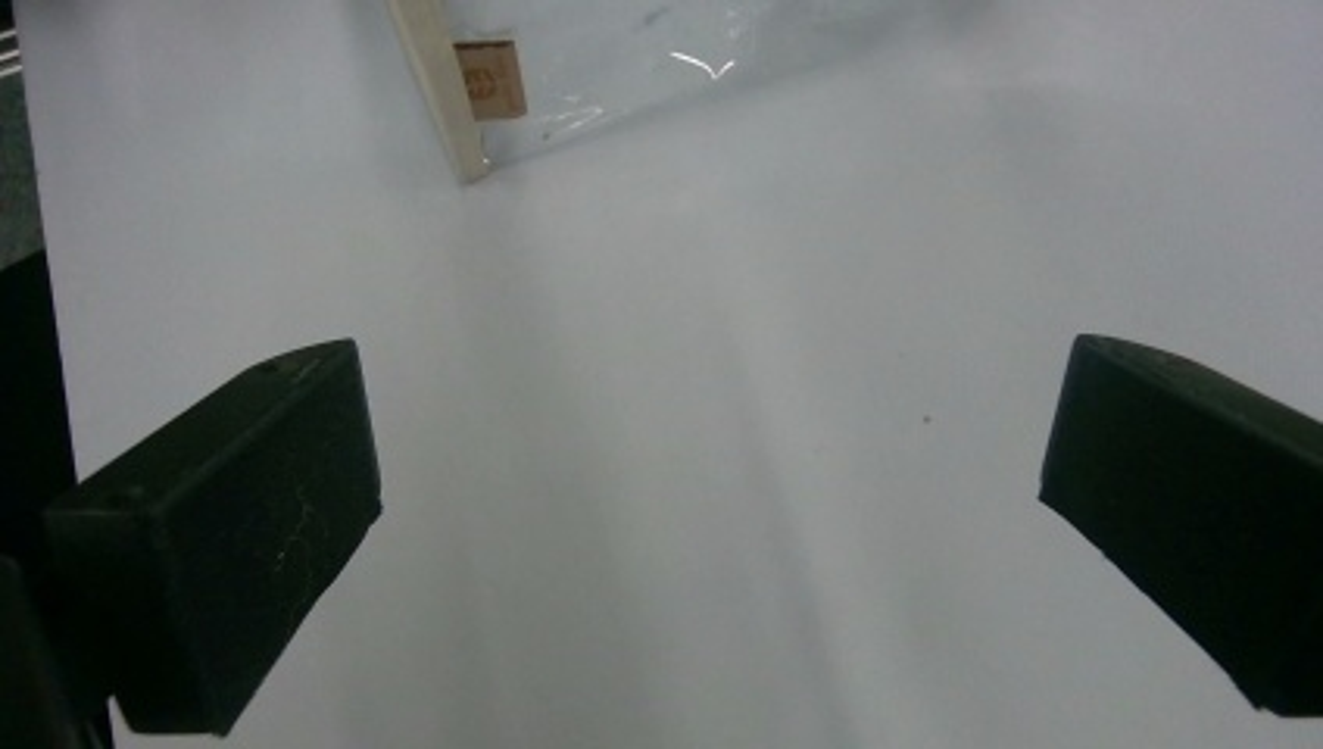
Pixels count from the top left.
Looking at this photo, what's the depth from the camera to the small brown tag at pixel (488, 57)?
20.0 cm
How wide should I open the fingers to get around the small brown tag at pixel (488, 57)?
1.7 cm
